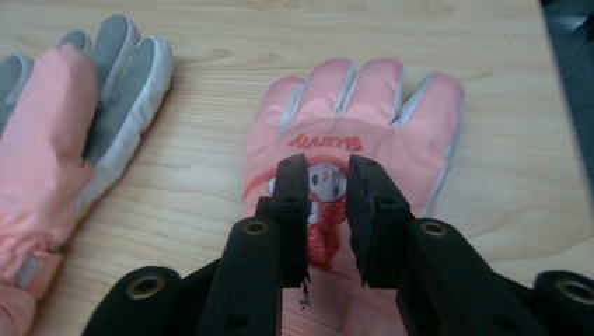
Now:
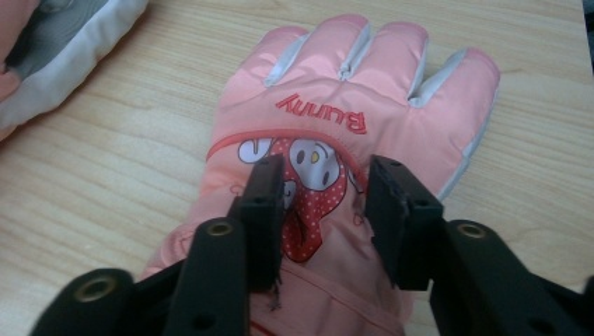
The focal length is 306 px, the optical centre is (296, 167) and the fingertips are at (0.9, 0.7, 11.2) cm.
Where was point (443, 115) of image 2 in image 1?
[421, 130]
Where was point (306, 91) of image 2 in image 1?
[310, 130]
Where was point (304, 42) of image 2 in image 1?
[302, 91]
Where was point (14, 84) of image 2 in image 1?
[90, 171]
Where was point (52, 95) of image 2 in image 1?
[115, 172]
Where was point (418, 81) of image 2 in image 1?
[398, 106]
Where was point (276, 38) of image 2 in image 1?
[279, 90]
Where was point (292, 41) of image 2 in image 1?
[292, 91]
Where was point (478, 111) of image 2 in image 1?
[449, 122]
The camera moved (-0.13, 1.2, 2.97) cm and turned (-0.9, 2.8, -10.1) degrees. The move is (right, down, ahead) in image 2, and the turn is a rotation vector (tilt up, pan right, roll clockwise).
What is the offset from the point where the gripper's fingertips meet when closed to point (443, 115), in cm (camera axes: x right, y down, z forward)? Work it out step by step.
Match in image 1: (421, 130)
Lens distortion: small
Corrected for the turn = (421, 130) rotated by (0.9, -2.8, 10.1) degrees = (409, 147)
Parallax in x = 409 − 443 = -34 px
Pixels from centre = 409 − 296 = 113 px
Depth = (focal length × move right − pixels from centre × move ahead) / parallax = (306 × (-0.13) − 113 × 2.97) / (-34) = (-39.78 − 335.61) / (-34) = -375.39 / (-34) = 11.0 cm
Right of the camera = (x − centre x) × depth / focal length = (443 − 296) × 11.0 / 306 = 5.3 cm
Down from the camera = (y − centre y) × depth / focal length = (115 − 167) × 11.0 / 306 = -1.9 cm
Offset = (right, down, depth) − fingertips = (5.3, -1.9, 11.0) − (0.9, 0.7, 11.2) = (4.4, -2.6, -0.2) cm
Would closing now pinch that exact spot? no
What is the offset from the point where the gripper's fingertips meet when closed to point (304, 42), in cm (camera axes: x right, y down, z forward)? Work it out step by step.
Match in image 1: (302, 91)
Lens distortion: small
Corrected for the turn = (302, 91) rotated by (0.9, -2.8, 10.1) degrees = (301, 87)
Parallax in y = 87 − 42 = 45 px
Pixels from centre = 87 − 167 = -80 px
Depth = (focal length × move down − pixels from centre × move ahead) / parallax = (306 × 1.2 − (-80) × 2.97) / 45 = (367.2 − (-237.6)) / 45 = 604.8 / 45 = 13.4 cm
Right of the camera = (x − centre x) × depth / focal length = (304 − 296) × 13.4 / 306 = 0.4 cm
Down from the camera = (y − centre y) × depth / focal length = (42 − 167) × 13.4 / 306 = -5.5 cm
Offset = (right, down, depth) − fingertips = (0.4, -5.5, 13.4) − (0.9, 0.7, 11.2) = (-0.5, -6.2, 2.2) cm
Would closing now pinch that exact spot? no
